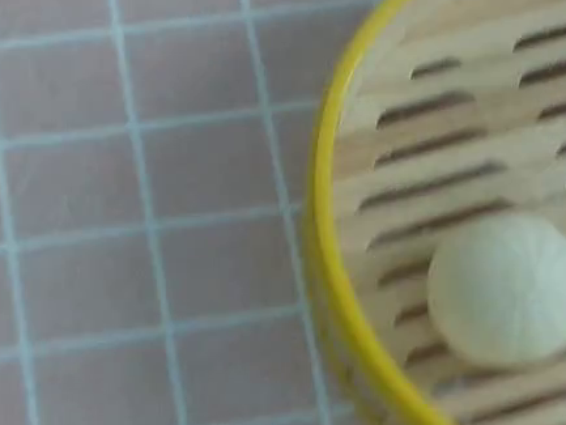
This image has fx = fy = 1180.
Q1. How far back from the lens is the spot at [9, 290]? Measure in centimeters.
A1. 41.4 cm

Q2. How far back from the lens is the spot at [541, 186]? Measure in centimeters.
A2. 40.0 cm

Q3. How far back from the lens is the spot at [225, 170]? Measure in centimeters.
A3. 42.8 cm

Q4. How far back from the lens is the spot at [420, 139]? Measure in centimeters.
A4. 40.4 cm

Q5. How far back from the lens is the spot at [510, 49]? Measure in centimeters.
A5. 41.3 cm

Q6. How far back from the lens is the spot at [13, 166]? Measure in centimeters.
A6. 42.9 cm

